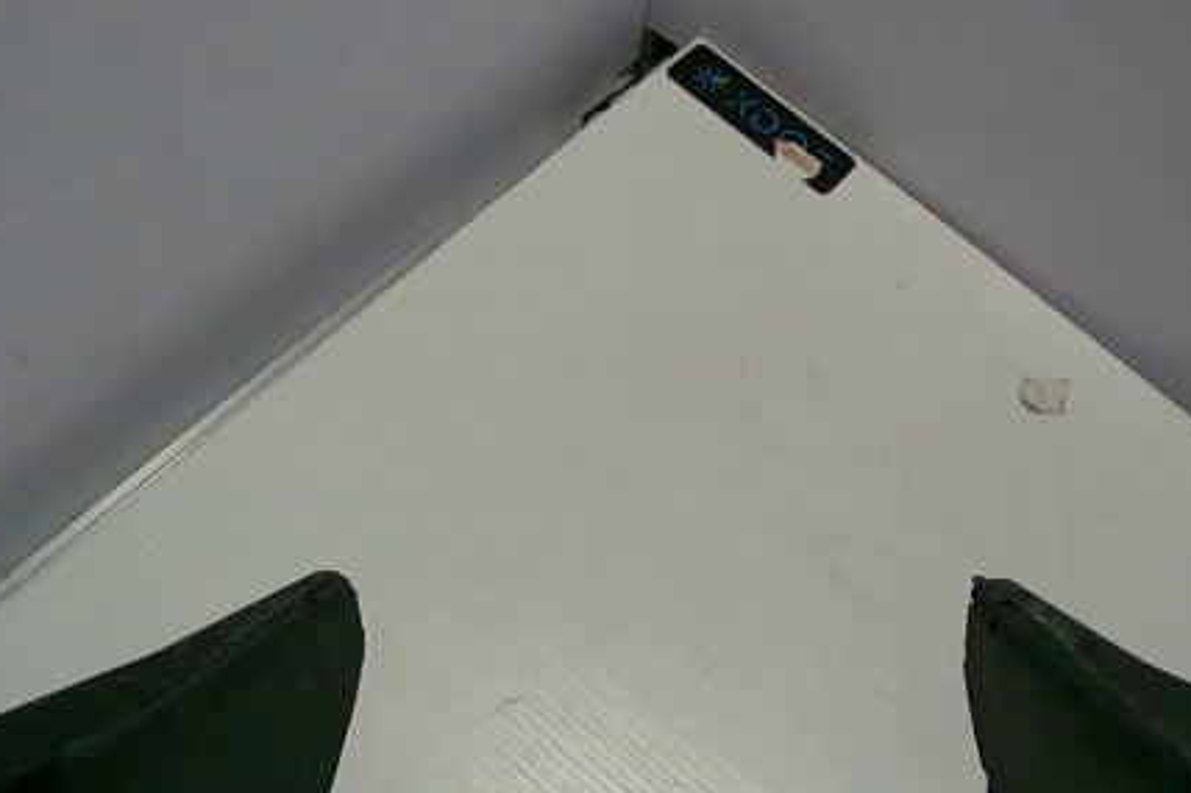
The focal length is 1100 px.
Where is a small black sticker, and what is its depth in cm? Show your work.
Position in the image: (702, 70)
Opposite edges: (682, 56), (840, 179)
Apparent size = √((840 − 682)² + (179 − 56)²) = 200 px
Real size ≈ 11.0 cm
Depth = focal length × real size ÷ apparent size = 1100 × 11.0 ÷ 200 = 60.5 cm
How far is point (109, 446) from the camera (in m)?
0.454
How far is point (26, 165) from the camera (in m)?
0.330
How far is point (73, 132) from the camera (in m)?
0.337
